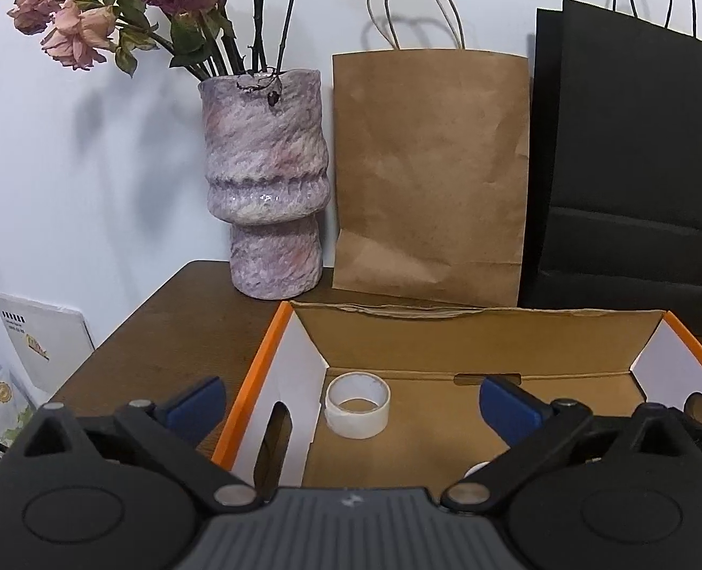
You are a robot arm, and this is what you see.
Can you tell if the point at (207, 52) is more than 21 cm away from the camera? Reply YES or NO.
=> YES
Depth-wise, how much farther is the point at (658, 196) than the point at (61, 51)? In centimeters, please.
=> 7.3 cm
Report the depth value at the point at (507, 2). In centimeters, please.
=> 33.3 cm
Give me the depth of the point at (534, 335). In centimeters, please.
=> 29.3 cm
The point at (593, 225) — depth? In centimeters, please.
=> 32.8 cm
